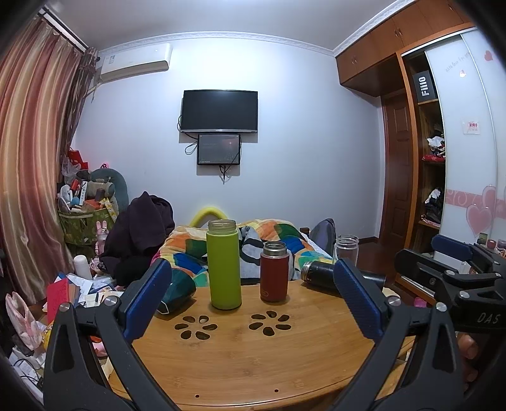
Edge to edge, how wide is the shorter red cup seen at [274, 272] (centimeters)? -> about 6.1 centimeters
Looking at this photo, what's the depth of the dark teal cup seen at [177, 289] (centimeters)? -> about 33.6 centimeters
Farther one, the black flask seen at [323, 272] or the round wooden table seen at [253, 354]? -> the black flask
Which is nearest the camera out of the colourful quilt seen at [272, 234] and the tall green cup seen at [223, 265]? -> the tall green cup
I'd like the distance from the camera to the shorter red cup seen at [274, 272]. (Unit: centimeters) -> about 37.7 centimeters
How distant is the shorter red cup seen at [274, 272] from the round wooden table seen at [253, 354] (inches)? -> about 7.0 inches
